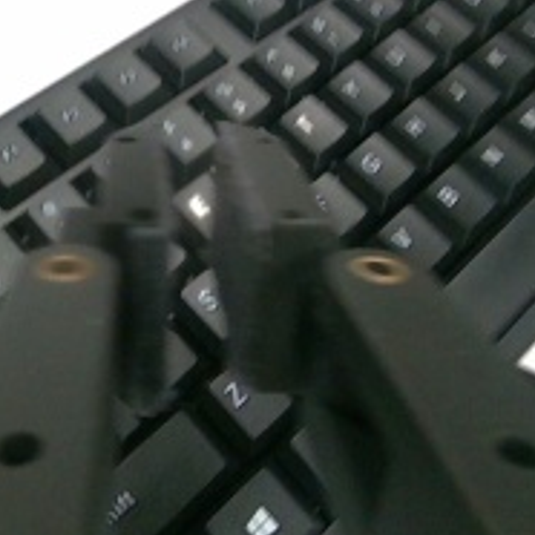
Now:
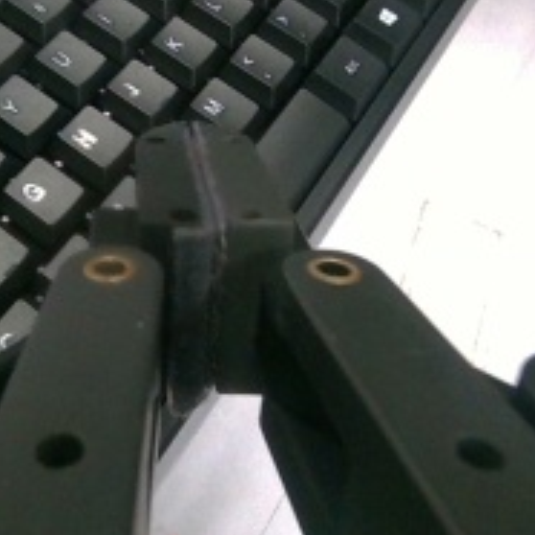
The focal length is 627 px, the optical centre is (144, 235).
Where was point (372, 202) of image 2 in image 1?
out of view
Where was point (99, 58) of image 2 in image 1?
[430, 59]
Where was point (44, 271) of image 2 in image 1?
[380, 232]
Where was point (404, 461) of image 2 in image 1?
on the gripper
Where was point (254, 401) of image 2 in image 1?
out of view
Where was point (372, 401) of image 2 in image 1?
on the gripper
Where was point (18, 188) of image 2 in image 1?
[360, 157]
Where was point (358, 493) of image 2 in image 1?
on the gripper
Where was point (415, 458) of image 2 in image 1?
on the gripper
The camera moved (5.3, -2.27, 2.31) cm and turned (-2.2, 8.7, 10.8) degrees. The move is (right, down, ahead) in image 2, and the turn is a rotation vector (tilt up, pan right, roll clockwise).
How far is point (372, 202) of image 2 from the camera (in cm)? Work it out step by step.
In image 1: out of view, so can't triangulate
Estimated depth ≈ 17.3 cm
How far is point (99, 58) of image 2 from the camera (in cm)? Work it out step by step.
In image 1: (430, 59)
Lens distortion: small
With the camera's turn undone = (430, 59) rotated by (2.2, -8.7, -10.8) degrees = (287, 2)
Disparity in x = 287 - 99 = 188 px
Pixels from centre = 287 - 144 = 143 px
Depth = (focal length · move right - pixels from centre · move ahead) / disparity = (627 · 5.3 - 143 · 2.31) / 188 = (3323.1 - 330.33) / 188 = 2992.77 / 188 = 15.9 cm
